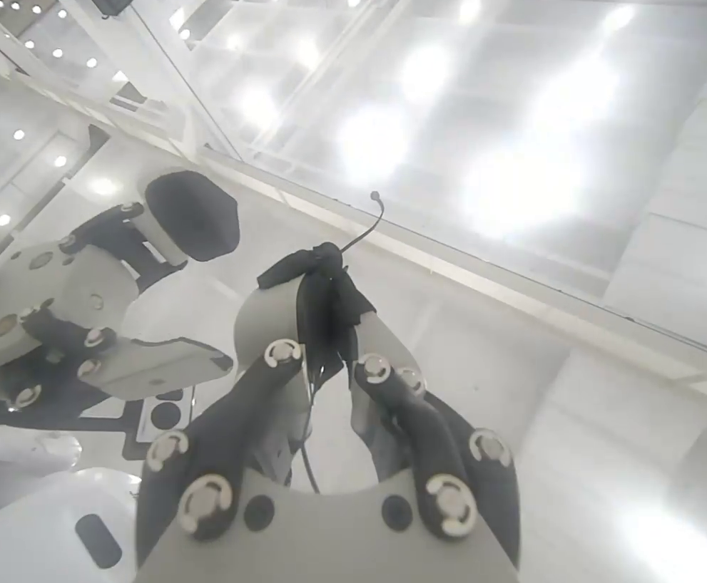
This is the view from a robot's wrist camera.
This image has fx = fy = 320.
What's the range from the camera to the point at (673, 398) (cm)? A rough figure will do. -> approximately 452 centimetres
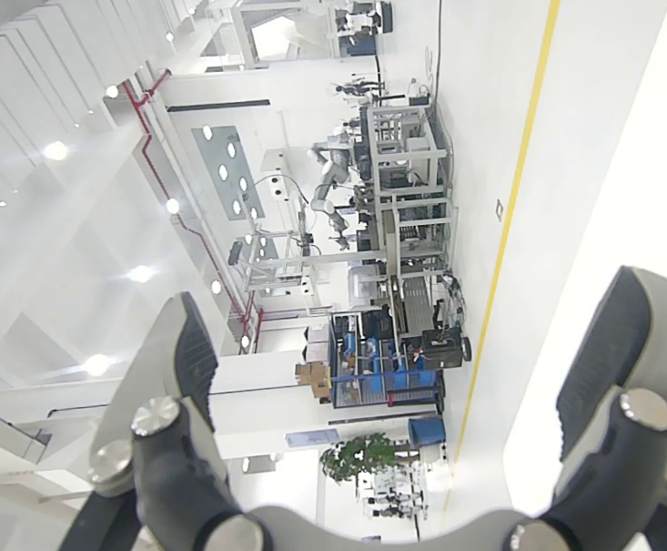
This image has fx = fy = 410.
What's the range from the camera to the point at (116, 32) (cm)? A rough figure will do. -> approximately 482 centimetres
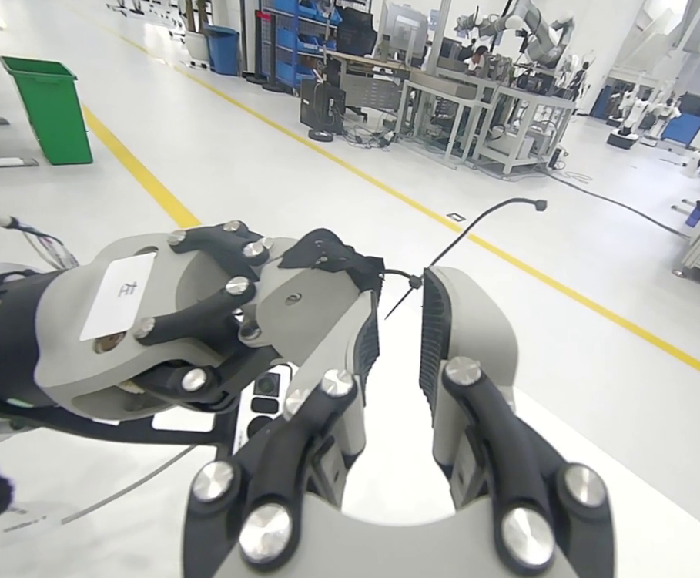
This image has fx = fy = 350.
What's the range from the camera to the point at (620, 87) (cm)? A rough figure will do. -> approximately 508 centimetres
